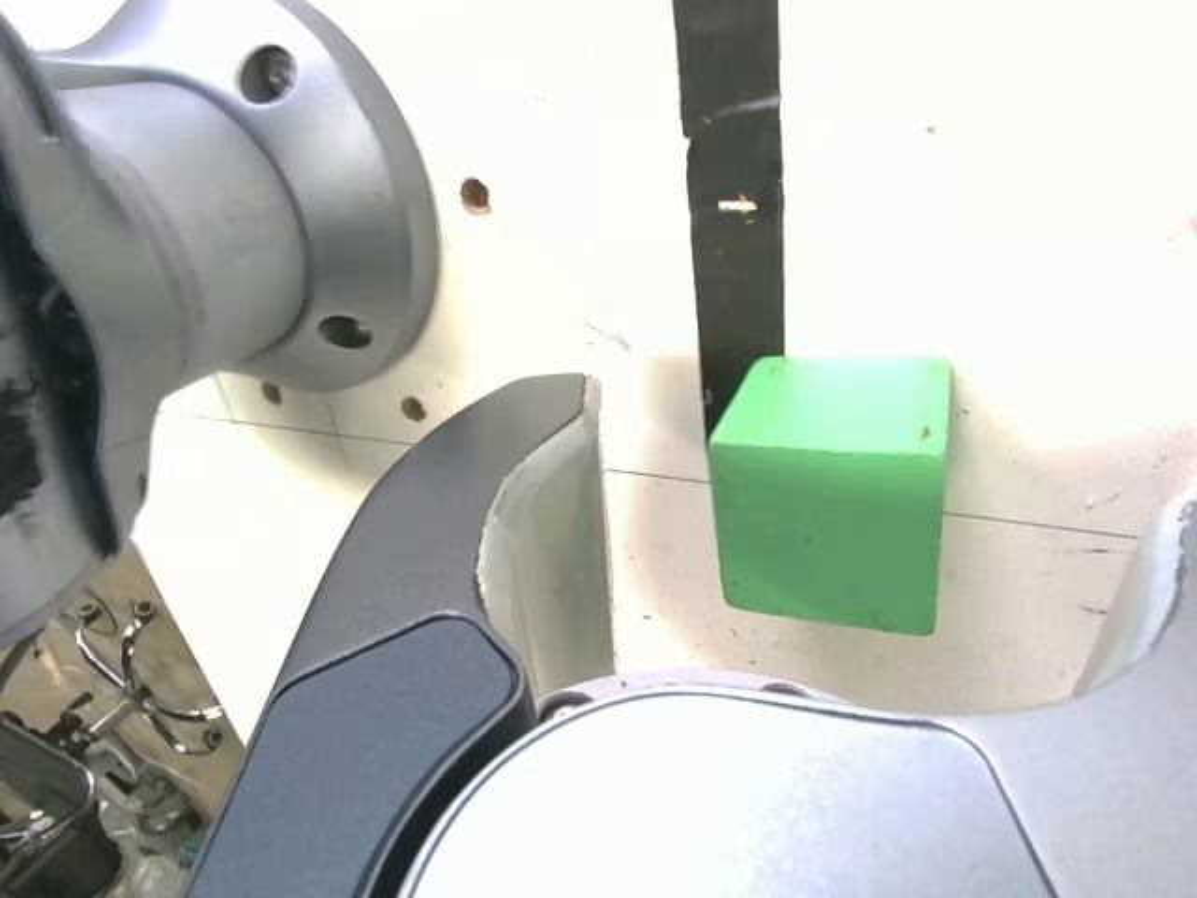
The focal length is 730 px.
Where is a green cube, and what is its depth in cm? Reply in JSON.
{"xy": [833, 491], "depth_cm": 12.6}
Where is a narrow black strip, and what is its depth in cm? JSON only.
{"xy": [734, 188], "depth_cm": 14.7}
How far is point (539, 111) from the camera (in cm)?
15.5
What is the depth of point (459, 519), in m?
0.086
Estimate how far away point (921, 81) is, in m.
0.125
